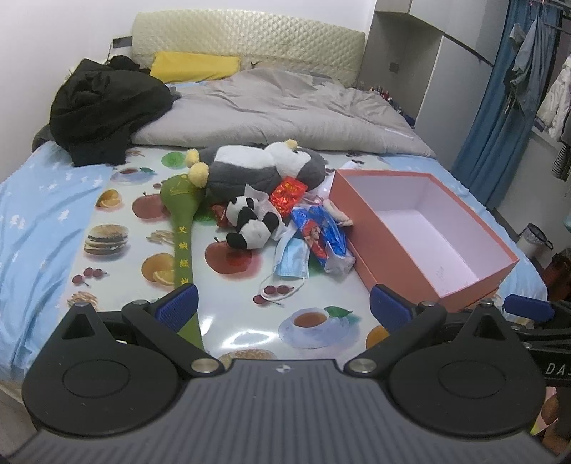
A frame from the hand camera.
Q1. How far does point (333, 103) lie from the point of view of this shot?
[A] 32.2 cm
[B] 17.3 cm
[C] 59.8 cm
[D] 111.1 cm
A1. D

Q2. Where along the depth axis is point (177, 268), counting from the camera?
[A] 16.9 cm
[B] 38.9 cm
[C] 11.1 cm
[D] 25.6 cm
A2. B

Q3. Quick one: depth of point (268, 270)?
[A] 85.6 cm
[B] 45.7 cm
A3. B

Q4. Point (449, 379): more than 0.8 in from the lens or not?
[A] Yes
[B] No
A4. A

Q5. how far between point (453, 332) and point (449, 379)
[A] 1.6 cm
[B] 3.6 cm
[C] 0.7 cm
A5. B

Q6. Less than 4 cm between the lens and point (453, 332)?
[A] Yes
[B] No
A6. B

